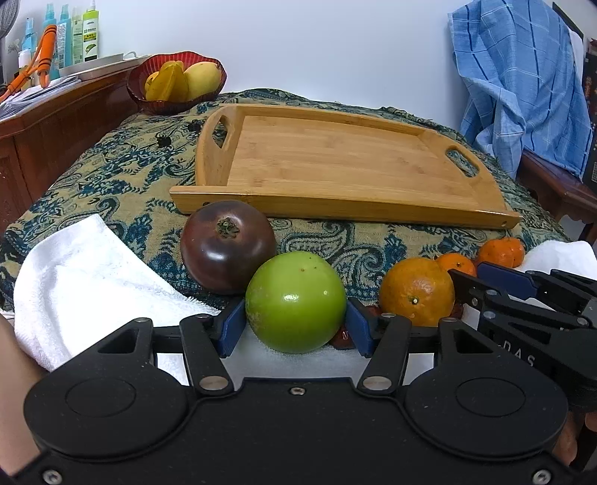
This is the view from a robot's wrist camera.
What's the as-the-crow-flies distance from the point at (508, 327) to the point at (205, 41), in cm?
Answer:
Straight line: 84.6 cm.
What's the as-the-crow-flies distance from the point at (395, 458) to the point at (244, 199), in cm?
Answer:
Straight line: 20.5 cm.
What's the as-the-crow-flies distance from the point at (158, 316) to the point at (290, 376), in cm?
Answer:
Straight line: 8.6 cm.
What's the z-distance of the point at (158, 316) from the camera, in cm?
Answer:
Roughly 14.9 cm.
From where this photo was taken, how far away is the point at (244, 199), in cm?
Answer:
It's 22.0 cm away.
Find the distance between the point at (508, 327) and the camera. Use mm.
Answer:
100 mm.
